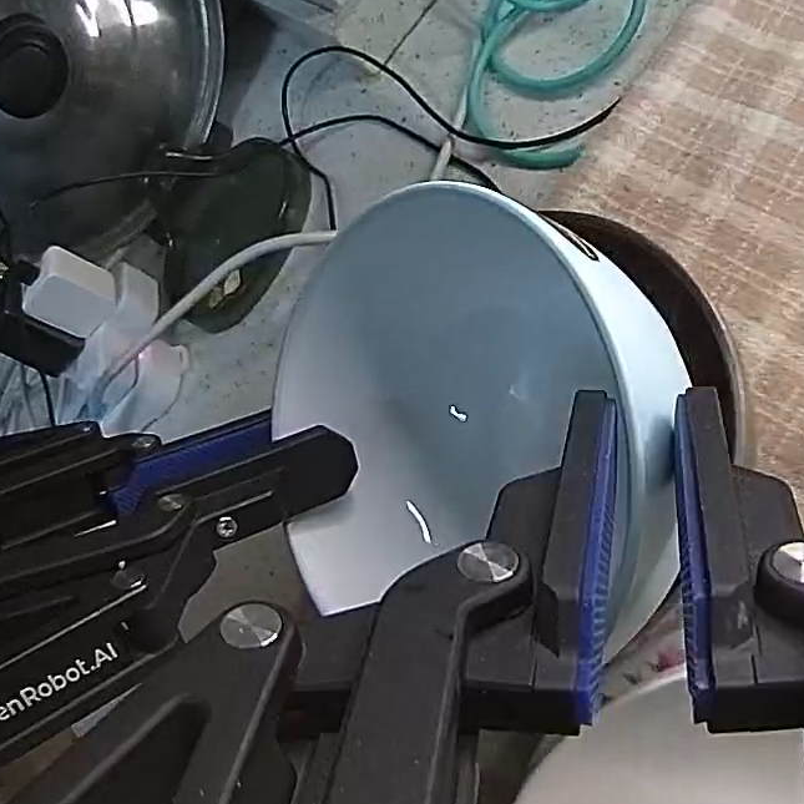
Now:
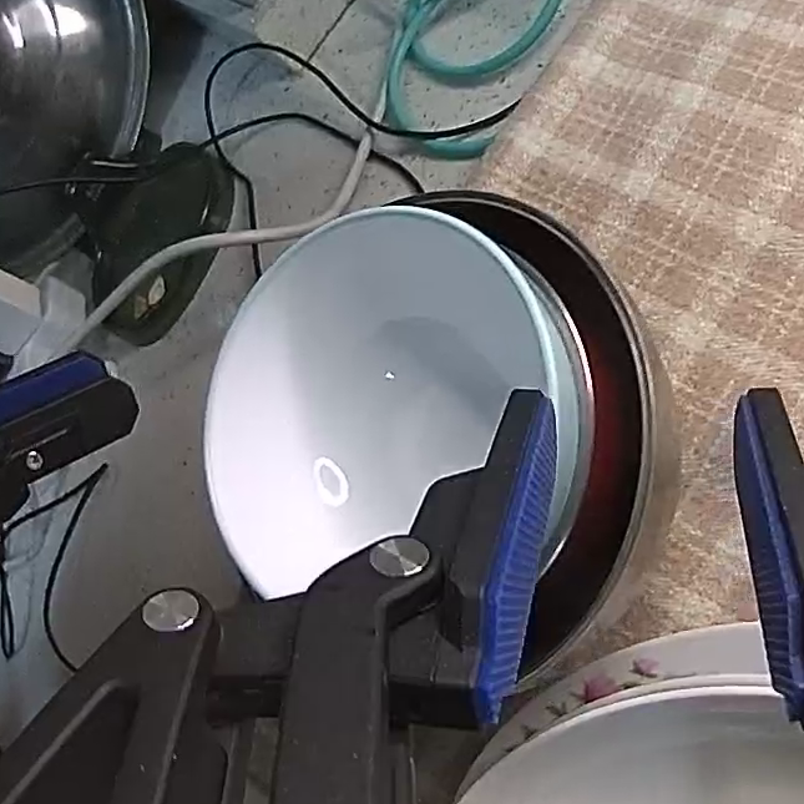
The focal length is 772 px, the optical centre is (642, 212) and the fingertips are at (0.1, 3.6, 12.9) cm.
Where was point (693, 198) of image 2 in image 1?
[766, 220]
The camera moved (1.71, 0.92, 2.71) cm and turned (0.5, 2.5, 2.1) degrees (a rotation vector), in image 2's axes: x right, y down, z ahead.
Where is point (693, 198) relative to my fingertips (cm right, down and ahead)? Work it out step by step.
Match in image 1: (766, 220)
Lens distortion: small
Without the rotation = (766, 220) rotated by (-0.5, -2.5, -2.1) degrees = (732, 223)
Disparity in x = 732 − 693 = 39 px
Pixels from centre = 732 − 642 = 90 px
Depth = (focal length × move right − pixels from centre × move ahead) / disparity = (772 × 1.71 − 90 × 2.71) / 39 = (1320.12 − 243.9) / 39 = 1076.22 / 39 = 27.6 cm
Right of the camera = (x − centre x) × depth / focal length = (693 − 642) × 27.6 / 772 = 1.8 cm
Down from the camera = (y − centre y) × depth / focal length = (198 − 212) × 27.6 / 772 = -0.5 cm
From the fingertips = (right, down, depth) − fingertips = (1.8, -0.5, 27.6) − (0.1, 3.6, 12.9) = (1.7, -4.1, 14.7) cm
Would closing now pinch that exact spot? no
